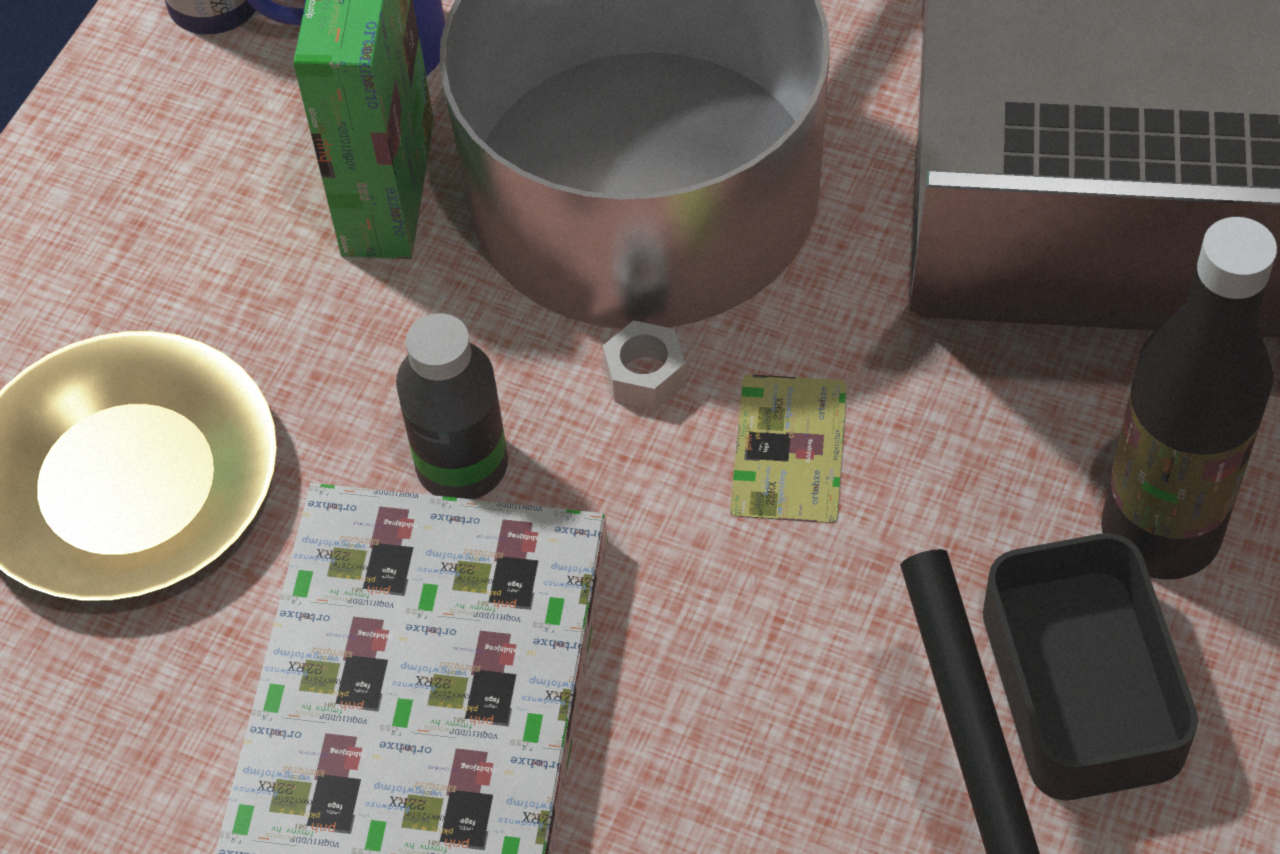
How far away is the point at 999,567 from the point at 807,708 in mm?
114

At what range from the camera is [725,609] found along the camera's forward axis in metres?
1.172

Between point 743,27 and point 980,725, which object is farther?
point 743,27

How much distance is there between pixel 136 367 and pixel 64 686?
0.180 meters

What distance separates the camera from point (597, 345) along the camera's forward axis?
49.65 inches

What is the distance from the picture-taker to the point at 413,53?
1275mm

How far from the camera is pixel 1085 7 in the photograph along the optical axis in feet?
4.458

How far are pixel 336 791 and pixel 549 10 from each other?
46.3 cm

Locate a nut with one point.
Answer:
[644, 346]

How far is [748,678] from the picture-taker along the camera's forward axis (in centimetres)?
115.1

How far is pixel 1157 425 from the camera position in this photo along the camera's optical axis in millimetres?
1071

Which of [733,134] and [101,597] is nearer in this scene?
[101,597]

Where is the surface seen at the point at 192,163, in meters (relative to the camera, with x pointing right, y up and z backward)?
(-0.251, 0.148, -1.341)

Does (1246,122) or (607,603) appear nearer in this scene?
(607,603)

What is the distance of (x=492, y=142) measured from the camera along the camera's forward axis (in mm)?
1334

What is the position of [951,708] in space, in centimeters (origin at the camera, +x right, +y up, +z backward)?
(13.3, -12.0, -101.9)

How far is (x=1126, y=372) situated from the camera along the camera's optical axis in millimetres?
1237

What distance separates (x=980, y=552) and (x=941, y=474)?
1.91 inches
